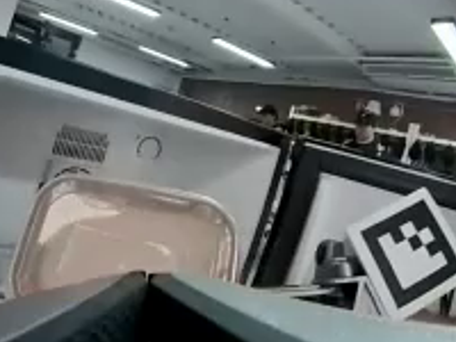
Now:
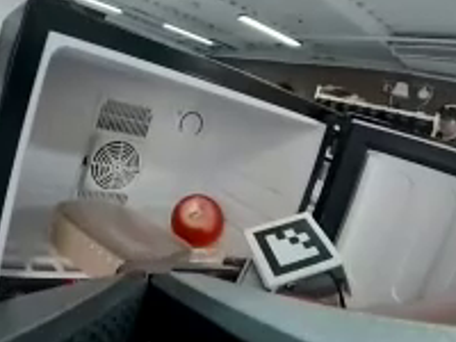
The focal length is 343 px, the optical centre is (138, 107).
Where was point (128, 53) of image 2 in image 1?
[71, 83]
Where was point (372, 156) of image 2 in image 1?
[325, 179]
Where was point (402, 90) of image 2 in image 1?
[374, 107]
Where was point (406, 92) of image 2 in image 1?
[379, 110]
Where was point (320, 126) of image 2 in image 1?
[274, 150]
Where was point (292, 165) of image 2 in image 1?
[248, 188]
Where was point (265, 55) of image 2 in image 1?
[239, 77]
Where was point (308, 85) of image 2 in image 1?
[283, 105]
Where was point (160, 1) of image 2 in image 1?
[135, 23]
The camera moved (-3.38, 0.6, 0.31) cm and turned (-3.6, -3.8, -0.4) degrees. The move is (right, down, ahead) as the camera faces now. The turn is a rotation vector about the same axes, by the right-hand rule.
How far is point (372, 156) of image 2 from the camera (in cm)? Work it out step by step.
In image 1: (325, 179)
Lens distortion: too large to triangulate
Depth by eye ~ 37.0 cm
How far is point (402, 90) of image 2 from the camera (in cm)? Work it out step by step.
In image 1: (374, 107)
Lens distortion: too large to triangulate
Depth by eye ~ 380.7 cm
